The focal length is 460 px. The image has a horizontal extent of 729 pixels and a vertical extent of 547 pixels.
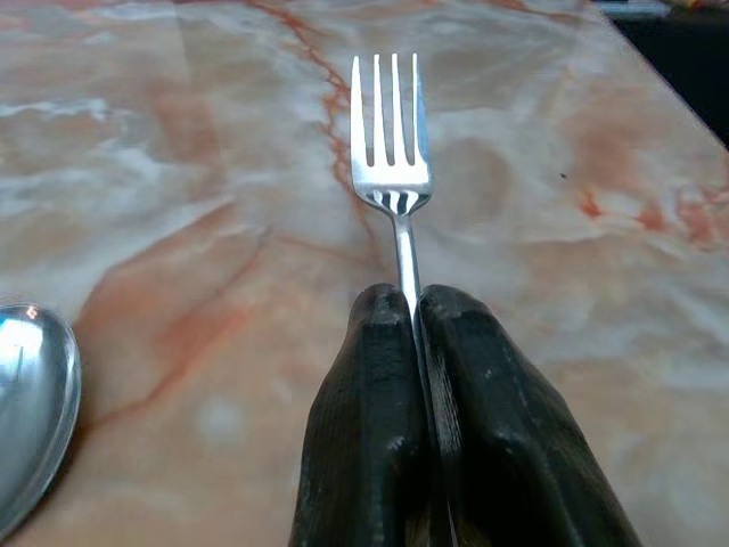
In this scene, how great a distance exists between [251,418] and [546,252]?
0.384 feet

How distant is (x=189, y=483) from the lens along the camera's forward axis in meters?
0.109

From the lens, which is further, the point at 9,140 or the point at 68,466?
the point at 9,140

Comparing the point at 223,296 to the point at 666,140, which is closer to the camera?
the point at 223,296

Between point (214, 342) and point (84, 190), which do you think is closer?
point (214, 342)

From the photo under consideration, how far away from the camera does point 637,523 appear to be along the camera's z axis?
106mm

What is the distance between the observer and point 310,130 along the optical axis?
0.729 ft

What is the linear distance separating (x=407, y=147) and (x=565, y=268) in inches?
2.78

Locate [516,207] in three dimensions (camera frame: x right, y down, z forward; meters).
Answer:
(0.061, -0.025, 0.186)

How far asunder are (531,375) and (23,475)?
111mm

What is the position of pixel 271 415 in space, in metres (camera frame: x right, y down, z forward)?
(-0.025, 0.039, 0.122)

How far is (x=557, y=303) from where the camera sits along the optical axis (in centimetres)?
15.1

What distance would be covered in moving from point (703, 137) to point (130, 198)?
0.898ft

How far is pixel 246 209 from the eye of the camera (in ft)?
0.589

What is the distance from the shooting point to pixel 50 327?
11.8cm

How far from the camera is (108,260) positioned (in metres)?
0.159

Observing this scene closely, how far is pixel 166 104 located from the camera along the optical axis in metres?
0.239

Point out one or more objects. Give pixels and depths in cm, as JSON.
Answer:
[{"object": "fork", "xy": [393, 177], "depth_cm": 14.2}]
